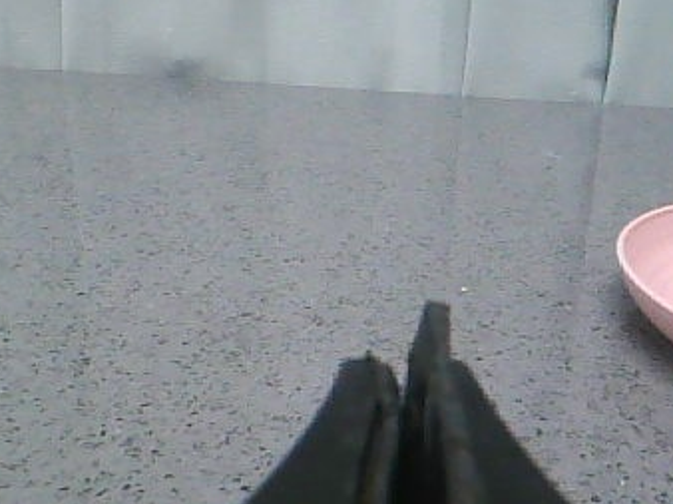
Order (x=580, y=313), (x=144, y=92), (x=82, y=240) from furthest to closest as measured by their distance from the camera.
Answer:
1. (x=144, y=92)
2. (x=82, y=240)
3. (x=580, y=313)

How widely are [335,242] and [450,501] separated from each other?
0.390m

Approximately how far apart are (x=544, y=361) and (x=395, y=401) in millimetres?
259

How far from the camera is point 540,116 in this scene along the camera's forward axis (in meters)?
0.737

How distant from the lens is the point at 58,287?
16.42 inches

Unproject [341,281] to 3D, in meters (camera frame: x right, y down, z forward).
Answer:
(0.002, 0.013, 0.430)

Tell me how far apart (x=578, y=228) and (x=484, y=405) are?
41.4 centimetres

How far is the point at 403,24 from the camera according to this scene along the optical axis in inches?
30.34

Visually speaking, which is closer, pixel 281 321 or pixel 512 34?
pixel 281 321

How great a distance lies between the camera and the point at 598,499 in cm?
28.5

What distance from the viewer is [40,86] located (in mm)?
757

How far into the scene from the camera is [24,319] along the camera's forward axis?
0.388 m

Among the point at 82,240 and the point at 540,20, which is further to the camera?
the point at 540,20

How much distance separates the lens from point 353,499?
0.085 meters

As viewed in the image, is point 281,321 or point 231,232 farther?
point 231,232

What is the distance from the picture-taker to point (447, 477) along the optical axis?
0.300 ft

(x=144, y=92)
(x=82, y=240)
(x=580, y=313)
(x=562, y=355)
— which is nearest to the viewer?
(x=562, y=355)

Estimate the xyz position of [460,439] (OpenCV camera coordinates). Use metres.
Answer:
(0.012, 0.019, 0.098)

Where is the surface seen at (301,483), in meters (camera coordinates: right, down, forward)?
(-0.003, 0.021, 0.090)

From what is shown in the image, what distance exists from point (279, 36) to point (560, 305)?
17.41 inches

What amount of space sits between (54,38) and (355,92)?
9.52 inches

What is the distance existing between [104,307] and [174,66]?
437 millimetres

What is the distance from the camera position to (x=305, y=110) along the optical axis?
2.379 feet
